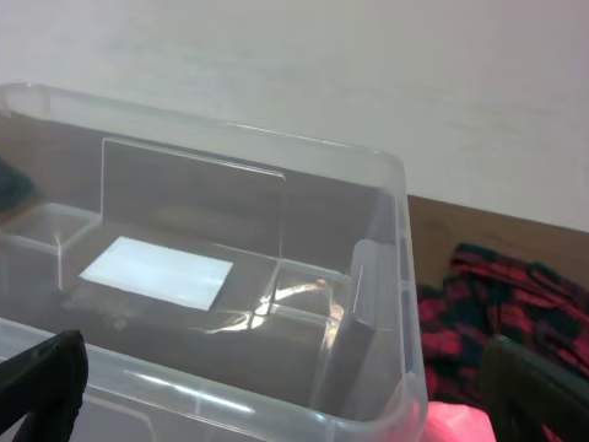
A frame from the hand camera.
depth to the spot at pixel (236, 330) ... 12 inches
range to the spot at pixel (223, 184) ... 15 inches
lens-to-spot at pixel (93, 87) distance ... 25 inches
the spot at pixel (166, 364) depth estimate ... 11 inches
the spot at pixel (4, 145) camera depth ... 14 inches
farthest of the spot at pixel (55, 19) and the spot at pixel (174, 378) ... the spot at pixel (55, 19)
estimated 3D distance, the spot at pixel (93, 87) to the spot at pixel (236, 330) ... 20 inches
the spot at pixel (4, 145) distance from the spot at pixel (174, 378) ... 14 inches
